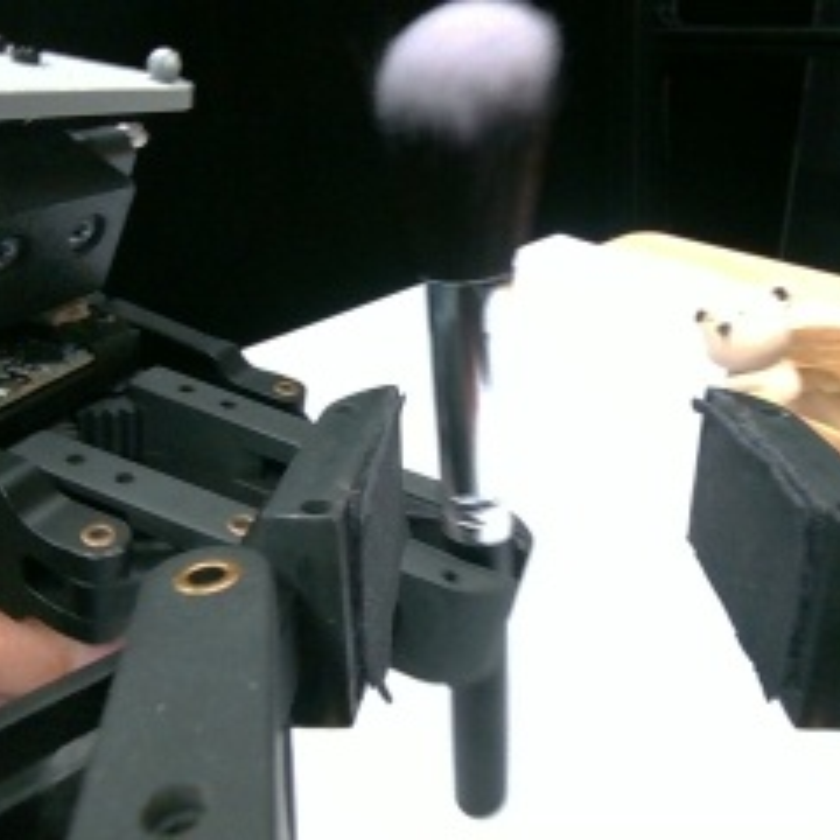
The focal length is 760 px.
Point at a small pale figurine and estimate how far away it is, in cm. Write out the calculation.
Pixel: (747, 330)
Endpoints: (709, 355), (789, 345)
Span in pixels = sqrt((789 - 709)^2 + (355 - 345)^2) = 81 px
True span: about 2.4 cm
Depth = focal length * true span / span in pixels = 760 * 2.4 / 81 = 22.5 cm
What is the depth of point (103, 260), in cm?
15.7
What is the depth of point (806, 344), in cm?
26.8
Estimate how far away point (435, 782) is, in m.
0.218
